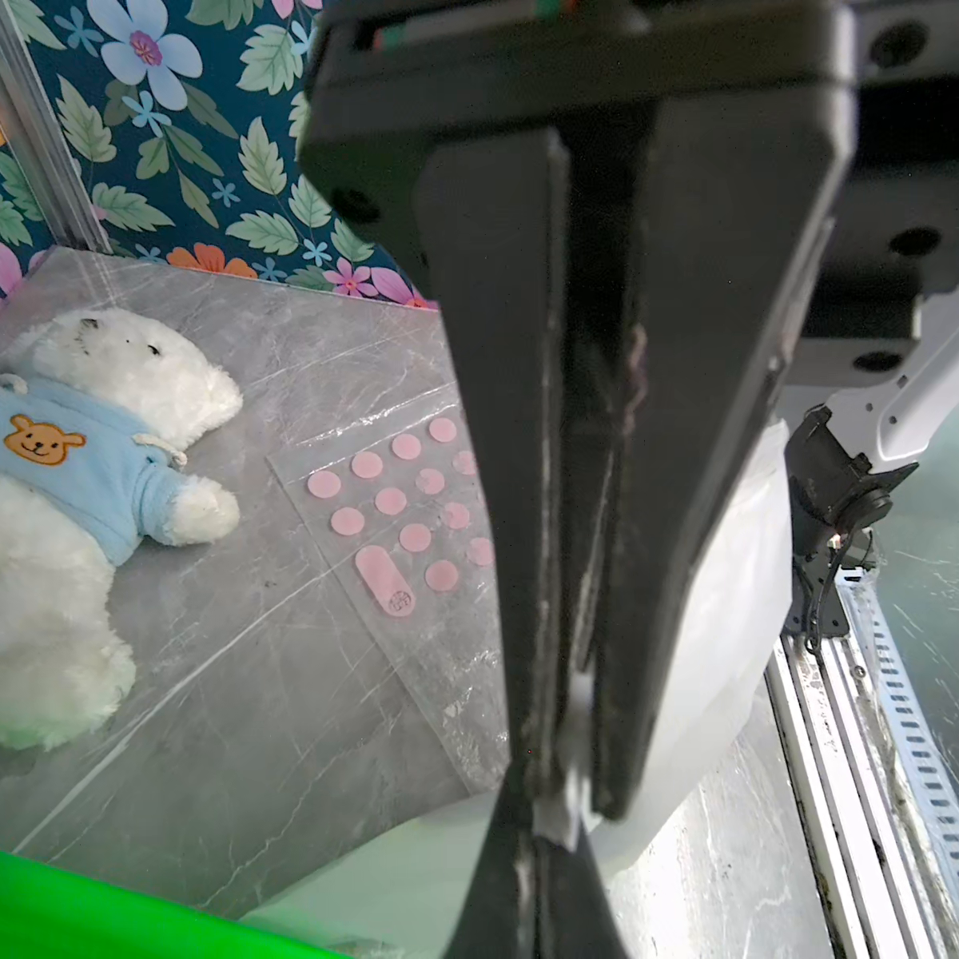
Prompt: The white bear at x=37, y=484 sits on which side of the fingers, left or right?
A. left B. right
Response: A

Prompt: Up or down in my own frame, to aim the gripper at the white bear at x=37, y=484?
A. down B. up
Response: A

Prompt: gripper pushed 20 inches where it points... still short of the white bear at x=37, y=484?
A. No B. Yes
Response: A

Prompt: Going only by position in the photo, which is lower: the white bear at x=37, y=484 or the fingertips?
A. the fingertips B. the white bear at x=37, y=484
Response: A

